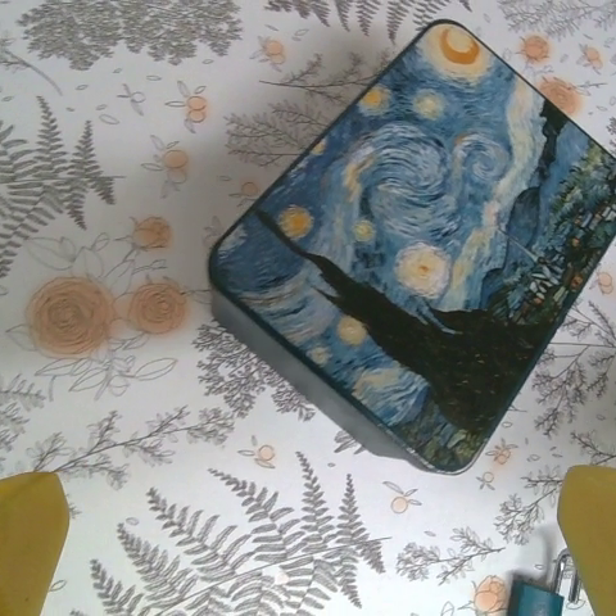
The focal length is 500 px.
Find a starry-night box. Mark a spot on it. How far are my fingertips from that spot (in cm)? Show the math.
Where the fingertips would meet: pixel (314, 491), depth ~ 9.4 cm
Starry-night box: pixel (404, 275), depth ~ 19.9 cm
Forward = object depth - fingertip depth = 19.9 - 9.4 = 10.5 cm
Right of the fingertips ~ 3.8 cm
Down from the fingertips ~ -4.8 cm
Straight-line distance = sqrt(forward**2 + right**2 + down**2) = sqrt(10.5**2 + 3.8**2 + (-4.8)**2) = 12.2 cm
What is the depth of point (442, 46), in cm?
22.8
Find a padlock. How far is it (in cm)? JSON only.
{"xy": [524, 593], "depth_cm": 24.7}
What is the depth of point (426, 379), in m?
0.191
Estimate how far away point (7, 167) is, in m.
0.252
